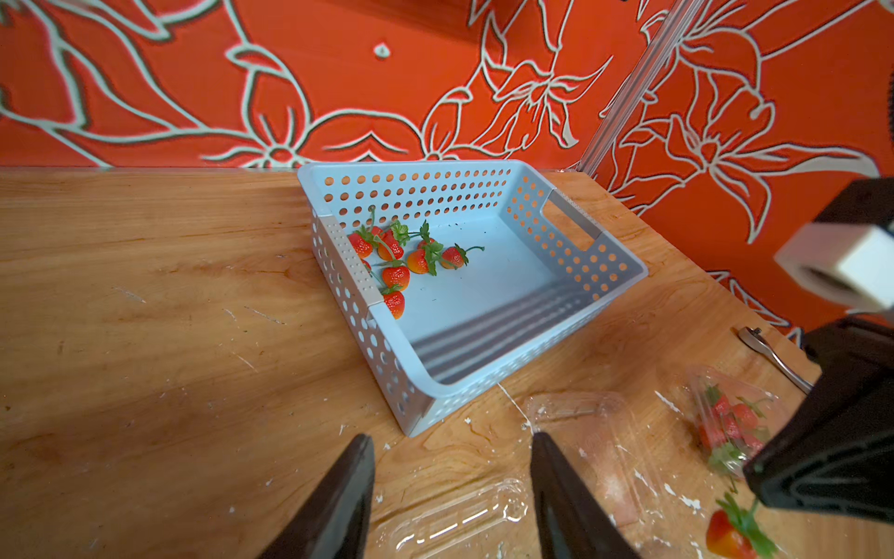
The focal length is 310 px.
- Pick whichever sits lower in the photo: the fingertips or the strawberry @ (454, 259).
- the fingertips
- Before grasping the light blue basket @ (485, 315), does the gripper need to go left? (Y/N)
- N
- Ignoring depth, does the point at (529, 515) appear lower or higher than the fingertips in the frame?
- lower
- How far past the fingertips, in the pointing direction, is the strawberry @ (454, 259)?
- 9.9in
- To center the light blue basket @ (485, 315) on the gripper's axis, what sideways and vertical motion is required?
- right by 1.4in, down by 3.8in
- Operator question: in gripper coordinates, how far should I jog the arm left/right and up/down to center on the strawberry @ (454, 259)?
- right by 0.2in, down by 2.2in
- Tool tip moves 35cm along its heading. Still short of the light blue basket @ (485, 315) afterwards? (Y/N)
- N
